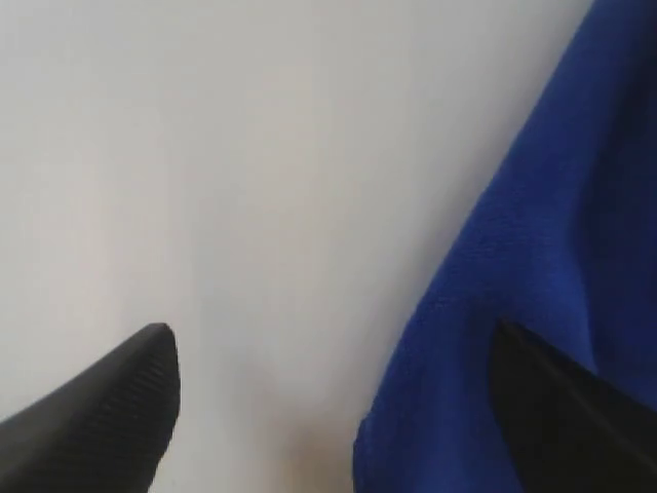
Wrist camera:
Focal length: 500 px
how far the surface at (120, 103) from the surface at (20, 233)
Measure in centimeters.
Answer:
Roughly 4.6 centimeters in a straight line.
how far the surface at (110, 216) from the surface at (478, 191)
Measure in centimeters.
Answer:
Roughly 11.2 centimeters in a straight line.
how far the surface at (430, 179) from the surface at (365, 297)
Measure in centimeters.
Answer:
Roughly 4.2 centimeters in a straight line.
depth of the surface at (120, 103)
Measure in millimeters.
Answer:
It's 146 millimeters away.
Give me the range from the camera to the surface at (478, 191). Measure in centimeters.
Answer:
16.1 centimeters.
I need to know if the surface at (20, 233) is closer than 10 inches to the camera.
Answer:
yes
